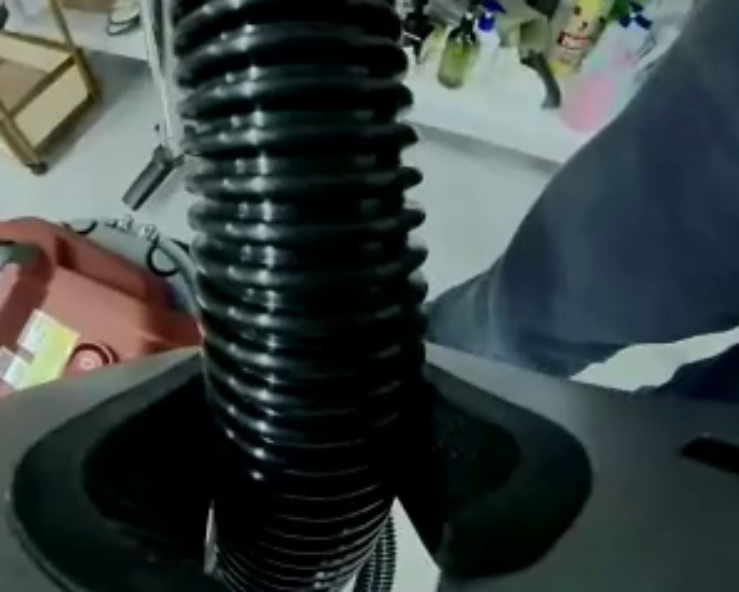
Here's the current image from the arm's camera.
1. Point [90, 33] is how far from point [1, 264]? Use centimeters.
approximately 82.9 centimeters
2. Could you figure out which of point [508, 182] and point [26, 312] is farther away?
point [508, 182]
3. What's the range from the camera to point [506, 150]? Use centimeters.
approximately 87.7 centimeters
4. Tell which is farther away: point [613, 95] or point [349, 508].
point [613, 95]
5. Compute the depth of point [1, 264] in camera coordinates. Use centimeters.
approximately 21.6 centimeters
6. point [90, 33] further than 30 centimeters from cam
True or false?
true
